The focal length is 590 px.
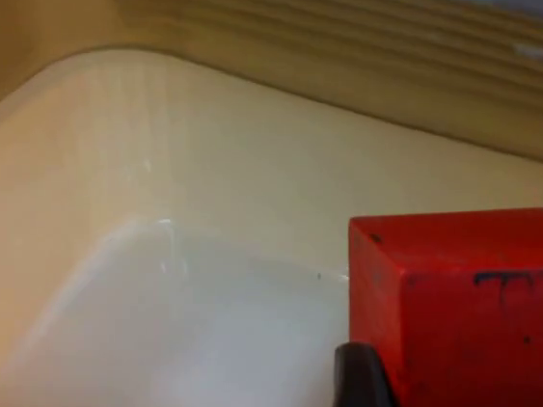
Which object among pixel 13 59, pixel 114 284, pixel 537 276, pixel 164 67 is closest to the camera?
pixel 537 276

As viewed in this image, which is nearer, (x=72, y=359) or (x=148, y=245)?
(x=72, y=359)

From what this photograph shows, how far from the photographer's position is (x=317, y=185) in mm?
351

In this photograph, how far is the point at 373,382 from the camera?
0.311 feet

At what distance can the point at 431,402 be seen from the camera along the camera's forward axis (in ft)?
0.308

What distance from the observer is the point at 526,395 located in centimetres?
9.4

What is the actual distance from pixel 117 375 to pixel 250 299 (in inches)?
3.71

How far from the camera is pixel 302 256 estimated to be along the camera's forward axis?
0.392m

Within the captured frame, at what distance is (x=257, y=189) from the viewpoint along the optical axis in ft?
1.210

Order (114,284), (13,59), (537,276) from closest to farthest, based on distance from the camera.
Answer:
(537,276) < (13,59) < (114,284)

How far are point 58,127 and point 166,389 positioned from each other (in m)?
0.157

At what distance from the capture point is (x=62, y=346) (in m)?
0.349

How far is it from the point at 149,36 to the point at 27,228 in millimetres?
125

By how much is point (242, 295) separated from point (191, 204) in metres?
0.070

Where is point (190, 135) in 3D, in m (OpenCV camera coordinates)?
(-0.049, -0.041, 0.356)

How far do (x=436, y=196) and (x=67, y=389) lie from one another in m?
0.233

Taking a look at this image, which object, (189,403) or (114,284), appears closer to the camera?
(189,403)

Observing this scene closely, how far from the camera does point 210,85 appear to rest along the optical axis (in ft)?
1.070

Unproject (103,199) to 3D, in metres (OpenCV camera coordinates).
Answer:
(-0.107, -0.003, 0.376)

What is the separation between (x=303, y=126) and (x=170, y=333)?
15.0 centimetres

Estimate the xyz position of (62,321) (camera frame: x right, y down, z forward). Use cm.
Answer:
(-12.8, 7.2, 36.0)

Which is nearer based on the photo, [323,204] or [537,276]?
[537,276]

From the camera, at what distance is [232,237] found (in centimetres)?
40.1
